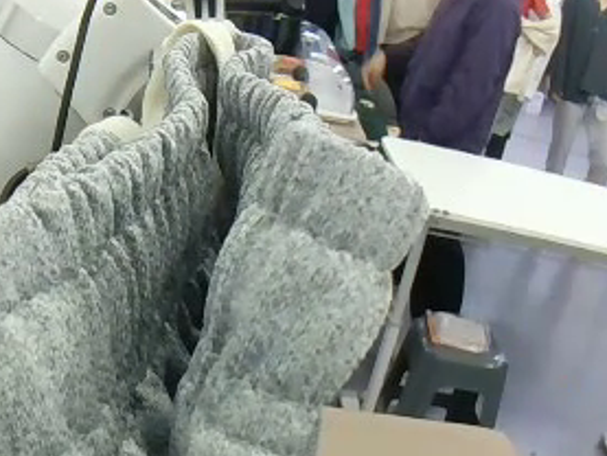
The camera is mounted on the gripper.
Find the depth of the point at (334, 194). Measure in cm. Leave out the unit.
10.1
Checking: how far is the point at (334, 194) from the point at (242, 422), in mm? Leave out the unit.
31
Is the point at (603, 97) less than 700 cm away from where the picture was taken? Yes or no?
yes
